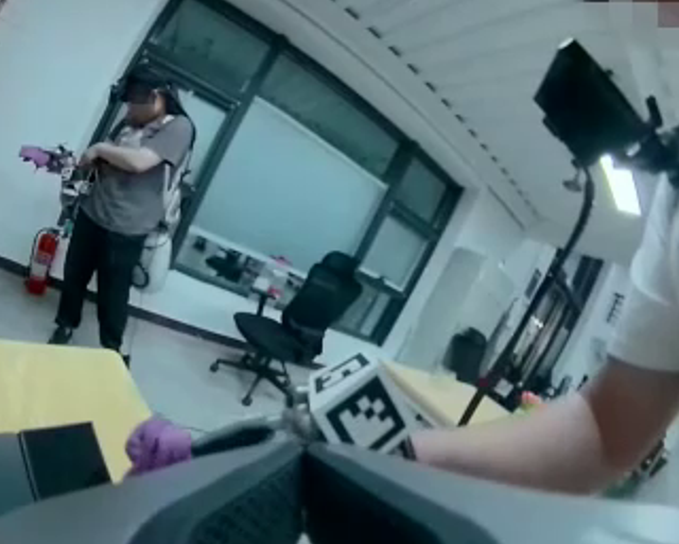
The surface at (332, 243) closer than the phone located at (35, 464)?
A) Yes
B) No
B
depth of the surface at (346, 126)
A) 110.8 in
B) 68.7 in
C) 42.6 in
A
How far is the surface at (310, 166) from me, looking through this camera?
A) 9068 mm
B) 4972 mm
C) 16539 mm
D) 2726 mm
D
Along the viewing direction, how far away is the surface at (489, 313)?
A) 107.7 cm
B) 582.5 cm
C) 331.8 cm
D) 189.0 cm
C
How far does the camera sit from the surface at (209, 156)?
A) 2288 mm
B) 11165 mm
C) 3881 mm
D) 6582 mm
A
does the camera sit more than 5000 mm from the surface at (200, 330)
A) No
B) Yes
A
